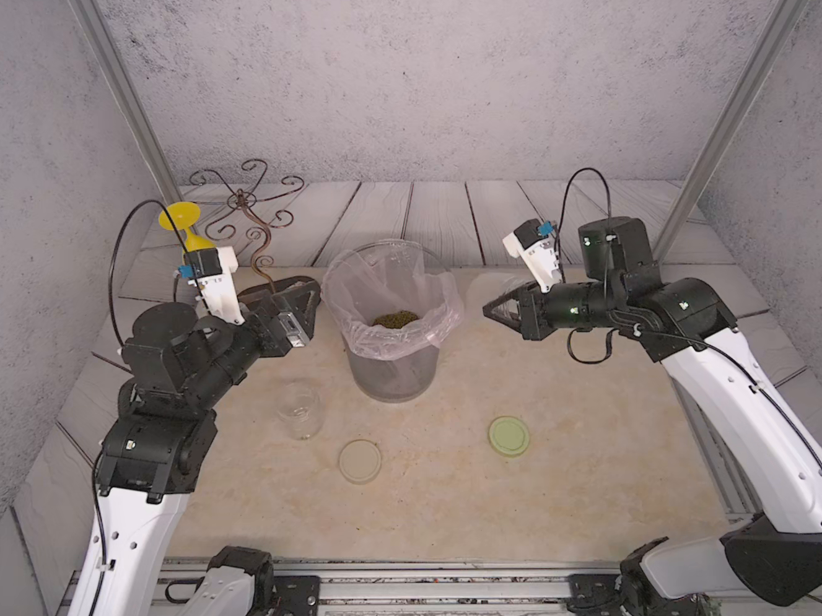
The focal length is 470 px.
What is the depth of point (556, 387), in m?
1.005
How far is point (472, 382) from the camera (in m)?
1.016
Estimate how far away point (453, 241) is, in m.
1.212
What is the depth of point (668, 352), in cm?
46.2
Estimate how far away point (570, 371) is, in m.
1.034
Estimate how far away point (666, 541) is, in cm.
66.4
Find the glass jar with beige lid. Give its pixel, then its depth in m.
(301, 416), 0.867 m
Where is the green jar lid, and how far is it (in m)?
(507, 434), 0.926 m
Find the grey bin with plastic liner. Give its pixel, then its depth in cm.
(365, 281), 93.2 cm
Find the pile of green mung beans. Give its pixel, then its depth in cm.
(402, 317), 102.8 cm
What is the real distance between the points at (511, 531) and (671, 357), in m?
0.502
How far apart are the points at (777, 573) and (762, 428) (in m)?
0.135
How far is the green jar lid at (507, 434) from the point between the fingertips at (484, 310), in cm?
37.0
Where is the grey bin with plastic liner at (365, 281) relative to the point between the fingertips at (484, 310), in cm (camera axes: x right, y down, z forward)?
-19.2, -5.4, 26.4
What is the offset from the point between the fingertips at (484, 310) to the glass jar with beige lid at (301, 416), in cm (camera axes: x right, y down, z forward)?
-30.5, 20.1, 19.8
